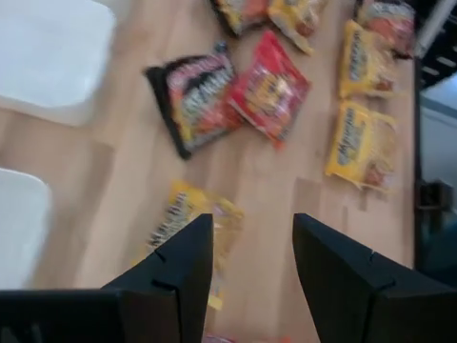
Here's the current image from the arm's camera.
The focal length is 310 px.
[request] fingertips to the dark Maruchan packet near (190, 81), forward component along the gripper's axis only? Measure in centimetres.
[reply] Roughly 33 centimeters.
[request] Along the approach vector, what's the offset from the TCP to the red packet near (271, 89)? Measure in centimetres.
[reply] Roughly 37 centimeters.
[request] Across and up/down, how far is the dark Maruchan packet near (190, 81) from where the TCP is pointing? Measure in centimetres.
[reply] Left 6 centimeters, up 3 centimeters.
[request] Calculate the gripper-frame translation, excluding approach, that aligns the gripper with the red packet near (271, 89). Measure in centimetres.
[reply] Right 6 centimeters, up 2 centimeters.
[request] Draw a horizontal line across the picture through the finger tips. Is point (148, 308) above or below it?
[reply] Below.
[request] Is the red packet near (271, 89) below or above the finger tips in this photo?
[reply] Above.
